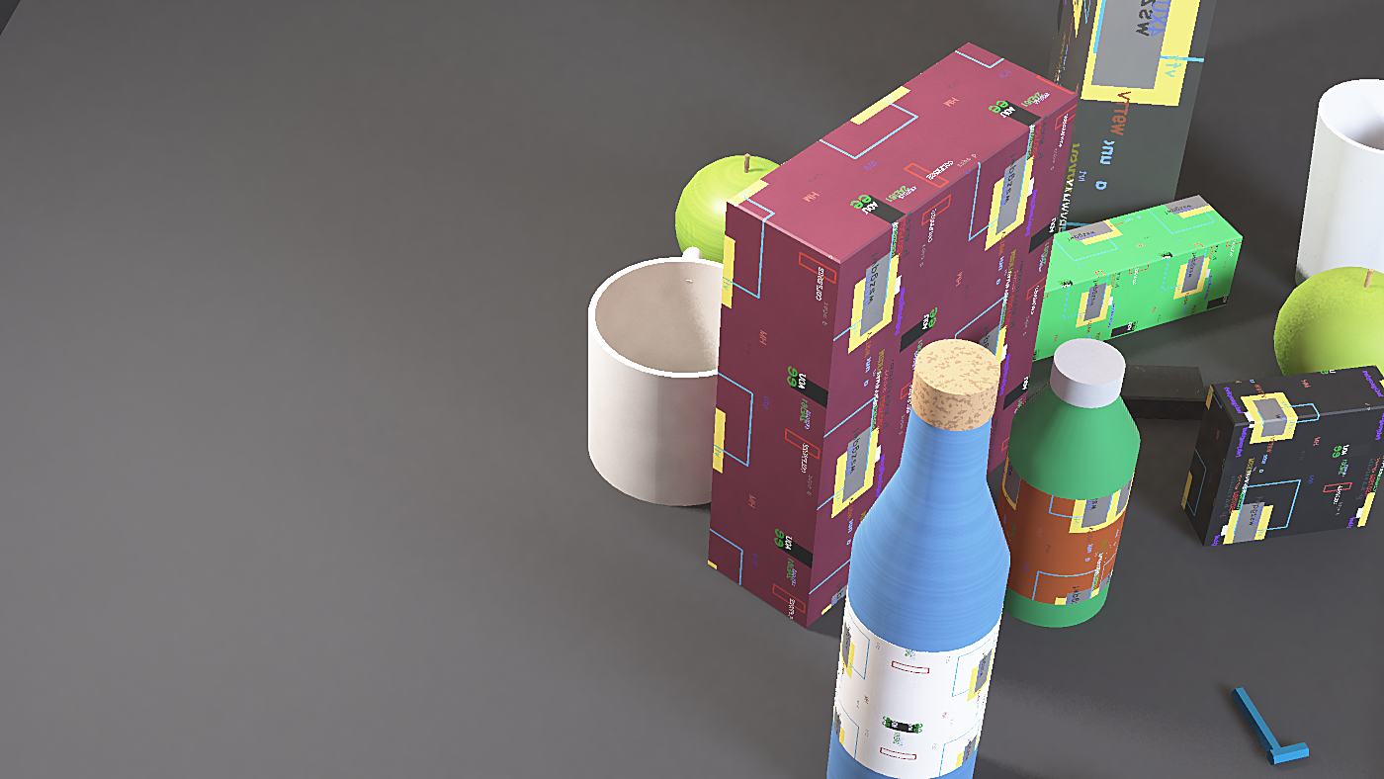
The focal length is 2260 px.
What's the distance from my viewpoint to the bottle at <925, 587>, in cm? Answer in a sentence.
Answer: Looking through the camera, the bottle at <925, 587> is about 83.0 cm away.
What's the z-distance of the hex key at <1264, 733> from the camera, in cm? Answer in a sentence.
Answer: The range from the camera to the hex key at <1264, 733> is 96.6 cm.
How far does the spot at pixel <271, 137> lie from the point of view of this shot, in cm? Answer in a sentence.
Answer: Looking through the camera, the spot at pixel <271, 137> is about 128.1 cm away.
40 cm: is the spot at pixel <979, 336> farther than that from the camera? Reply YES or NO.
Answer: YES.
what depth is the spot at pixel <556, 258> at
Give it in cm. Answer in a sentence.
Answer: From the viewpoint of this photo, the spot at pixel <556, 258> is 120.7 cm away.
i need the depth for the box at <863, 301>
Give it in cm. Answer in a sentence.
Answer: Seen from the camera, the box at <863, 301> lies at a depth of 90.3 cm.
